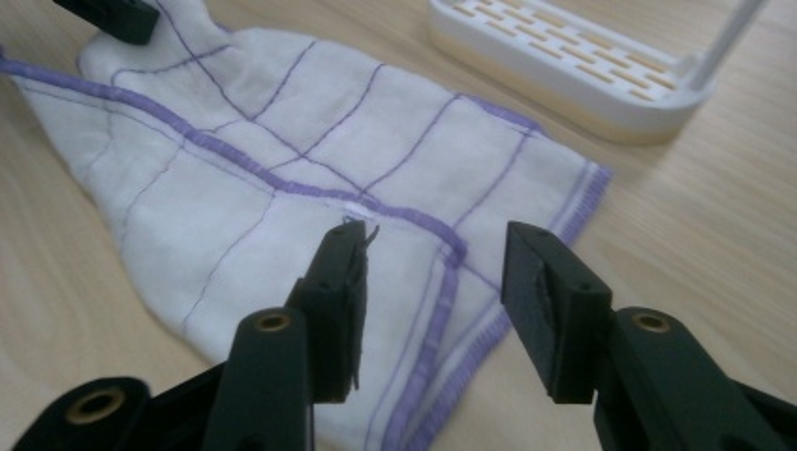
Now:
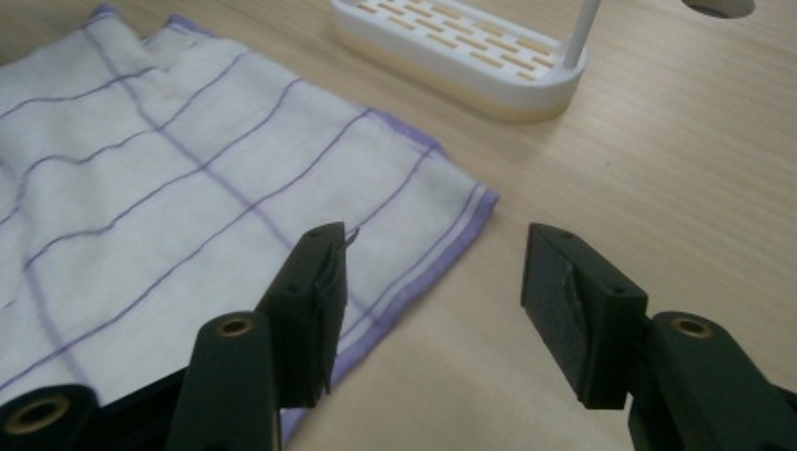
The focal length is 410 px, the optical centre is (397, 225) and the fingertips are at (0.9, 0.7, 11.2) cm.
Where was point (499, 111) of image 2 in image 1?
[606, 130]
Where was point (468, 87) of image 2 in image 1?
[576, 101]
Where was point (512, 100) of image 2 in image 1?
[621, 119]
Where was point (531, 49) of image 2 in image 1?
[643, 66]
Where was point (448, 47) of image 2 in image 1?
[552, 57]
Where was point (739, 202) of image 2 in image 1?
out of view
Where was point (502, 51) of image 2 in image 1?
[612, 66]
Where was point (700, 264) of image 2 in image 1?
out of view
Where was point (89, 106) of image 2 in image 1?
[172, 86]
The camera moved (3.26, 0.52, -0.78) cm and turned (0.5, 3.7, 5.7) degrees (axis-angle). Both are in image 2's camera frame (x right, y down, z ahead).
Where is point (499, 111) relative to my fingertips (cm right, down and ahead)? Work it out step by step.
In image 1: (606, 130)
Lens distortion: small
With the camera's turn undone = (606, 130) rotated by (-0.5, -3.7, -5.7) degrees = (563, 118)
Parallax in x = 563 − 499 = 64 px
Pixels from centre = 563 − 397 = 166 px
Depth = (focal length × move right − pixels from centre × move ahead) ÷ parallax = (410 × 3.26 − 166 × (-0.78)) ÷ 64 = (1336.6 − (-129.48)) ÷ 64 = 1466.08 ÷ 64 = 22.9 cm
Right of the camera = (x − centre x) × depth ÷ focal length = (499 − 397) × 22.9 ÷ 410 = 5.7 cm
Down from the camera = (y − centre y) × depth ÷ focal length = (111 − 225) × 22.9 ÷ 410 = -6.4 cm
From the fingertips = (right, down, depth) − fingertips = (5.7, -6.4, 22.9) − (0.9, 0.7, 11.2) = (4.8, -7.1, 11.7) cm
Would the fingertips close on that exact spot? no
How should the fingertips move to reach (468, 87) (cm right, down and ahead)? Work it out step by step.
In image 1: (576, 101)
Lens distortion: small
With the camera's turn undone = (576, 101) rotated by (-0.5, -3.7, -5.7) degrees = (532, 92)
Parallax in x = 532 − 468 = 64 px
Pixels from centre = 532 − 397 = 135 px
Depth = (focal length × move right − pixels from centre × move ahead) ÷ parallax = (410 × 3.26 − 135 × (-0.78)) ÷ 64 = (1336.6 − (-105.3)) ÷ 64 = 1441.9 ÷ 64 = 22.5 cm
Right of the camera = (x − centre x) × depth ÷ focal length = (468 − 397) × 22.5 ÷ 410 = 3.9 cm
Down from the camera = (y − centre y) × depth ÷ focal length = (87 − 225) × 22.5 ÷ 410 = -7.6 cm
From the fingertips = (right, down, depth) − fingertips = (3.9, -7.6, 22.5) − (0.9, 0.7, 11.2) = (3.0, -8.3, 11.3) cm
Would the fingertips close on that exact spot? no
